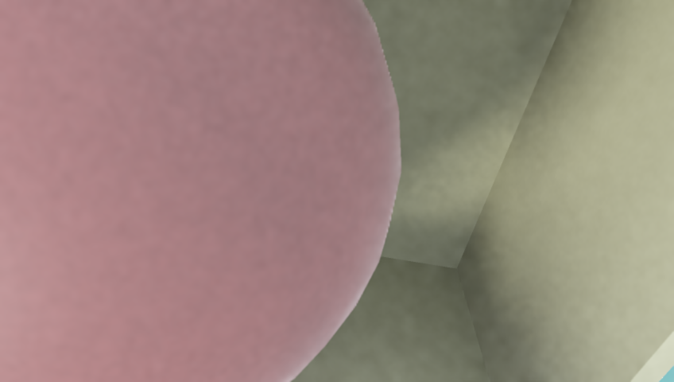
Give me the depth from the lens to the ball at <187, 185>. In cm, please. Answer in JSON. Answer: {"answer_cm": 2.6}
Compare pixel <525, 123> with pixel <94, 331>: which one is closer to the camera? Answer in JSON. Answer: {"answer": "pixel <94, 331>"}
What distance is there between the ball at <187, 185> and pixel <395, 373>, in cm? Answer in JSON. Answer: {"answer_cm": 6.4}
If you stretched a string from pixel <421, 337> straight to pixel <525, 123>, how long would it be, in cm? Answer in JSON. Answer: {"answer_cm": 4.6}
